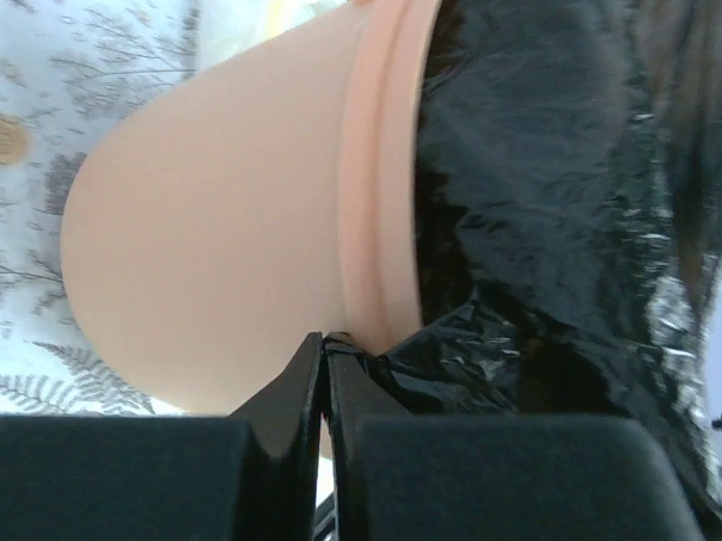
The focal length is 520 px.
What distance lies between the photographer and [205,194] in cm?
16.8

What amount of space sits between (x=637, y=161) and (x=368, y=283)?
71 millimetres

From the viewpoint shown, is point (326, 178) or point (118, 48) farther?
point (118, 48)

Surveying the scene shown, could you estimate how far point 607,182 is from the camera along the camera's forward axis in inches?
4.93

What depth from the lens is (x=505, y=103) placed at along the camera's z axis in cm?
13.1

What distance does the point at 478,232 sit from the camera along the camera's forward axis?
5.00 inches

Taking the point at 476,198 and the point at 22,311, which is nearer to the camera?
the point at 476,198

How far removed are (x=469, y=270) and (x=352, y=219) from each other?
3.1 cm

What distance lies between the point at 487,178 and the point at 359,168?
3.1 cm

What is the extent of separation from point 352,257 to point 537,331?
1.86 inches

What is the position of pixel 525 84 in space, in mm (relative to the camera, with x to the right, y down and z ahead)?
(41, -47, 132)

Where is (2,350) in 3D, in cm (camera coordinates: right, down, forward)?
(-19.8, 4.4, 27.1)

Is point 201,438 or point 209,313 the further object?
point 209,313

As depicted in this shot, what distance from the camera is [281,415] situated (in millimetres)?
85

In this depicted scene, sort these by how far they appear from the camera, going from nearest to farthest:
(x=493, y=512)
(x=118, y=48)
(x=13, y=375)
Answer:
(x=493, y=512) → (x=13, y=375) → (x=118, y=48)

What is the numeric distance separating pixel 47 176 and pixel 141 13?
151 millimetres

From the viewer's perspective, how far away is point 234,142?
0.162m

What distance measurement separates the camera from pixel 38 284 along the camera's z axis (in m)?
0.290

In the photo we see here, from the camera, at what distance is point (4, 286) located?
10.77 inches

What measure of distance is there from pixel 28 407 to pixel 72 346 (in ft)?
0.136

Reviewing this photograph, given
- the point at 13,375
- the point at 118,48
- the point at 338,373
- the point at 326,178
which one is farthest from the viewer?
the point at 118,48

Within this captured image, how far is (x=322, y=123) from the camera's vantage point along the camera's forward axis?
14.1 centimetres

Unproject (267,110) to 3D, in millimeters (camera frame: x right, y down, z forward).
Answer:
(-29, -49, 157)
